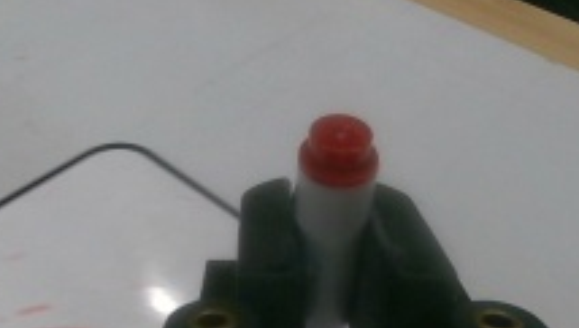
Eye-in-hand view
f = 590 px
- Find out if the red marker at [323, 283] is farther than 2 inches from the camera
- yes
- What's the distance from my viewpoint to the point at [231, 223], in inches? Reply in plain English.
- Depth: 8.9 inches.
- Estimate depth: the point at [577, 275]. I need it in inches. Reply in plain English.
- Approximately 8.9 inches.
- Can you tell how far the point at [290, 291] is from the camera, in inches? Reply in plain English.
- That's 3.0 inches.
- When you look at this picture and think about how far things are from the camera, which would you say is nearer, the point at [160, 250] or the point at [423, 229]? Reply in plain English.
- Looks like the point at [423, 229].
